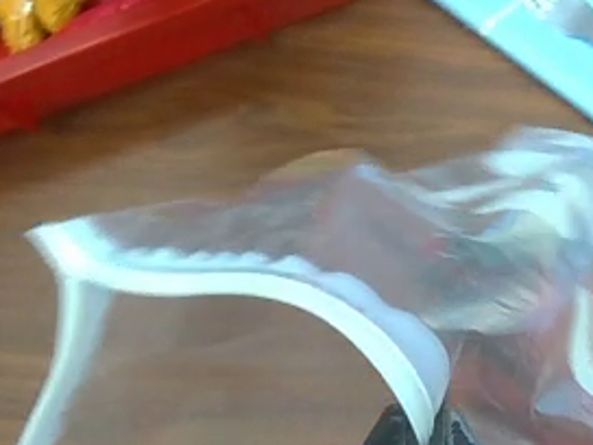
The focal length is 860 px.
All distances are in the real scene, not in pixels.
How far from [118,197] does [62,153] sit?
48 mm

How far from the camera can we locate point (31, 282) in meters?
0.53

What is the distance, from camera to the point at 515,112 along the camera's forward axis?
1.496ft

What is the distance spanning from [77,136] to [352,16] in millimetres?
176

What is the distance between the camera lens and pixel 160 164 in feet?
1.70

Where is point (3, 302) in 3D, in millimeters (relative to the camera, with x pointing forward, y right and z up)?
(529, -169, -48)

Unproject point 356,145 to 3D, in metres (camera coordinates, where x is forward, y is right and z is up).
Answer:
(0.481, 0.034, 0.042)

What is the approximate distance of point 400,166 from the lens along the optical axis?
1.541 feet

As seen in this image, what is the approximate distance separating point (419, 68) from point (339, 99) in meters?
0.05

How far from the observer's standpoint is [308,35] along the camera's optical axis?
0.51 meters

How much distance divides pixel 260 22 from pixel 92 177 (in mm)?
133

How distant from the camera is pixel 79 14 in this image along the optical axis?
536 millimetres

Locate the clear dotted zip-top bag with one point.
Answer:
[591,376]

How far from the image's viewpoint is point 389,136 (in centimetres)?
47.6

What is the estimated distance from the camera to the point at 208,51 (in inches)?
20.22
